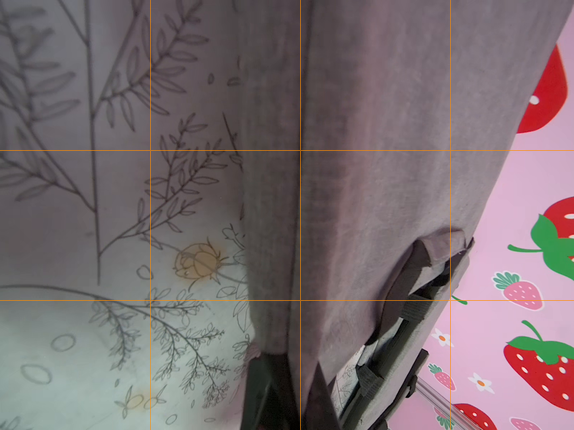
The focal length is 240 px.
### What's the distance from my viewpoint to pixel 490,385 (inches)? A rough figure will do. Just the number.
25

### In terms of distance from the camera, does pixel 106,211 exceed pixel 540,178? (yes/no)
no

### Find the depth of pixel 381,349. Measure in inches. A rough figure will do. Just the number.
14

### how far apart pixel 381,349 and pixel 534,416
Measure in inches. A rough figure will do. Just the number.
24

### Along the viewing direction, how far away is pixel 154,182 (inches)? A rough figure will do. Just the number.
3

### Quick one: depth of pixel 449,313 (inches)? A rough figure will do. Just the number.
26

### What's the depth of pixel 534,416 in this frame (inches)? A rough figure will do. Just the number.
23

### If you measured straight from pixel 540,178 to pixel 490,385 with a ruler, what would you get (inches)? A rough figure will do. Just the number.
23

